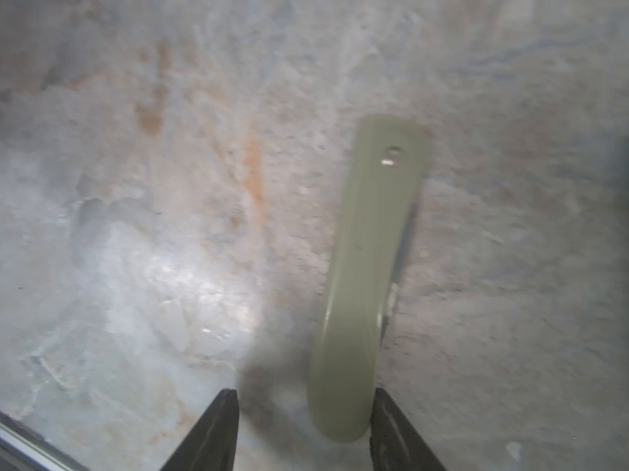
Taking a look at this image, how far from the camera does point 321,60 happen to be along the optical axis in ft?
0.301

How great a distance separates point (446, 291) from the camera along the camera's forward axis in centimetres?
9.2

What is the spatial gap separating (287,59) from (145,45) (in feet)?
0.173

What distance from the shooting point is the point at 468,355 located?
9.2 centimetres

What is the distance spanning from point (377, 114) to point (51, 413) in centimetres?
17.4

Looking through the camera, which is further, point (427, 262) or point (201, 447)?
point (427, 262)

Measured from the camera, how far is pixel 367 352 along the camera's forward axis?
0.293 ft

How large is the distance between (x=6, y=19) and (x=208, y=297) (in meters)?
0.126

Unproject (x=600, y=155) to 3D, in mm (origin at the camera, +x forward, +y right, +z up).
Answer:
(87, 88, 23)

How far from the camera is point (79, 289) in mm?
102

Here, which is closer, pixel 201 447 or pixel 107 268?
pixel 201 447

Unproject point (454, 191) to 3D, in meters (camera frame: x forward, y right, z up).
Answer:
(0.090, 0.046, 0.013)

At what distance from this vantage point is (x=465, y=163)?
9.0 cm

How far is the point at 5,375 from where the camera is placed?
0.348 feet

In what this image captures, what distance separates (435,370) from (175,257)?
0.102 metres

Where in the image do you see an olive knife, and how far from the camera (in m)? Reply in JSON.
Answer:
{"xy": [371, 253], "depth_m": 0.089}

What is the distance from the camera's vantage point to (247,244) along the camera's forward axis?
0.315 feet
